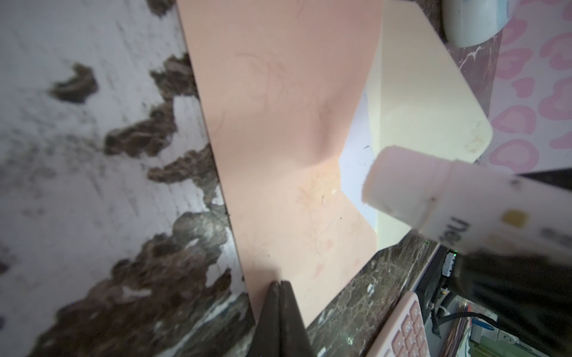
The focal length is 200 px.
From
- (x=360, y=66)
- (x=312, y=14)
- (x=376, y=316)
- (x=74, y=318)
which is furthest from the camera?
(x=376, y=316)

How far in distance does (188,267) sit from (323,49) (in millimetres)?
98

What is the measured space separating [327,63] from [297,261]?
0.091 m

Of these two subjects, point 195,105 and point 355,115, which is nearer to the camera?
point 195,105

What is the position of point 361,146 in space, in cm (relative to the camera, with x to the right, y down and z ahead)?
(4.9, -1.7, 11.8)

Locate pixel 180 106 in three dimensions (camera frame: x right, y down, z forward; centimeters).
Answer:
(-2.9, -2.0, 6.0)

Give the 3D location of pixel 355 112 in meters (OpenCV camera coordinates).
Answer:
(0.042, -0.033, 0.109)

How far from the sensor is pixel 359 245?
0.142 metres

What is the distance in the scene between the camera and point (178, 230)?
6.6 centimetres

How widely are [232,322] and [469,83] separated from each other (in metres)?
0.377

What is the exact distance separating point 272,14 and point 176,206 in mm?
71

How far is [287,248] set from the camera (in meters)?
0.097

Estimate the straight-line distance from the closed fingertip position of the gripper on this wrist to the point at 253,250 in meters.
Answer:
0.026

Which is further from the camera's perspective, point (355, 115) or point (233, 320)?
point (355, 115)

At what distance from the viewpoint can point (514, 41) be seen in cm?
40.1

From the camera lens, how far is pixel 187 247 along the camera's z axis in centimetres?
6.8

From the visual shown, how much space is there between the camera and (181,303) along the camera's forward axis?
7.0 centimetres

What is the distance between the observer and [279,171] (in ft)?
0.281

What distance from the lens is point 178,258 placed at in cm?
6.7

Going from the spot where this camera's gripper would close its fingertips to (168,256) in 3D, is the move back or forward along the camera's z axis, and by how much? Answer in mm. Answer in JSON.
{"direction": "back", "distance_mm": 29}

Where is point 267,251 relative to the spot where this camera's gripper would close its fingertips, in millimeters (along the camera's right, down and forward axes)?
(-4, -20, -4)

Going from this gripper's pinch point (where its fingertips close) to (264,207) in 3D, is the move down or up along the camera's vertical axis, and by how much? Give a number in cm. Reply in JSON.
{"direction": "up", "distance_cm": 3.9}

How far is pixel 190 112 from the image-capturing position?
0.203 ft

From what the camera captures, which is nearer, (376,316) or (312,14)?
(312,14)

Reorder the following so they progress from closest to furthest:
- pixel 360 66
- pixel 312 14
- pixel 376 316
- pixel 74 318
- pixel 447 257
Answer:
1. pixel 74 318
2. pixel 312 14
3. pixel 360 66
4. pixel 376 316
5. pixel 447 257

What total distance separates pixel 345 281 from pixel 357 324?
5.8 cm

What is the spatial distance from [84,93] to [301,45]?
72 mm
